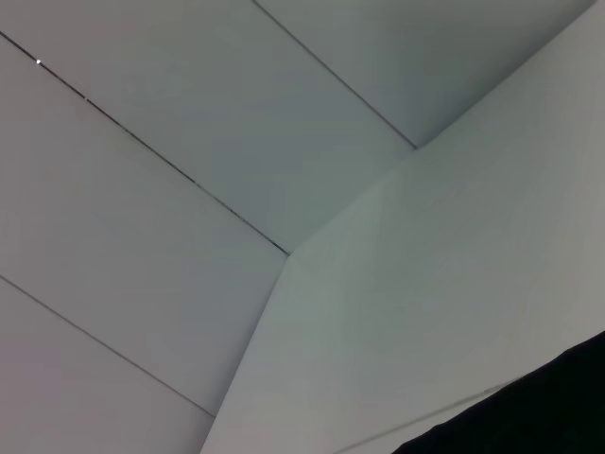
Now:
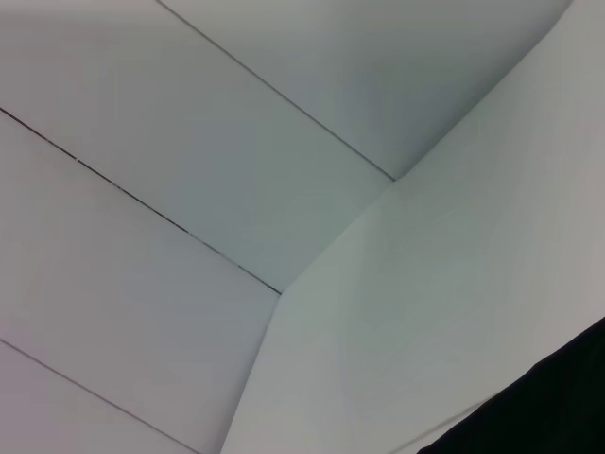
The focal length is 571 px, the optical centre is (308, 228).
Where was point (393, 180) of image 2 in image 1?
[415, 147]
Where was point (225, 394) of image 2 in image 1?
[224, 350]
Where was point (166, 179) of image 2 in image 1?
[178, 126]
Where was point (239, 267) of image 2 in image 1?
[246, 223]
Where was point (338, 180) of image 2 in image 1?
[357, 142]
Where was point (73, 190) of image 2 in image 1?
[81, 130]
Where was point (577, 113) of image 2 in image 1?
out of view
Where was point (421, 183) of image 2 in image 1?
[444, 152]
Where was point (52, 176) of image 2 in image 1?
[60, 114]
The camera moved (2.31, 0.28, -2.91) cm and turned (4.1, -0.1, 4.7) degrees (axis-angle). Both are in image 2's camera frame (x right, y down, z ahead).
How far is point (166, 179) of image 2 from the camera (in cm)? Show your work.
Match in image 1: (178, 126)
Lens distortion: small
With the camera's turn undone = (178, 126) rotated by (-4.1, 0.1, -4.7) degrees = (174, 178)
Shift in x = 174 - 166 = 8 px, too small to triangulate
Estimated depth: about 111.2 cm
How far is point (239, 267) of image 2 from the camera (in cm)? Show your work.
Match in image 1: (246, 223)
Lens distortion: small
With the camera's turn undone = (246, 223) rotated by (-4.1, 0.1, -4.7) degrees = (248, 269)
Shift in x = 248 - 239 = 9 px, too small to triangulate
Estimated depth: about 123.1 cm
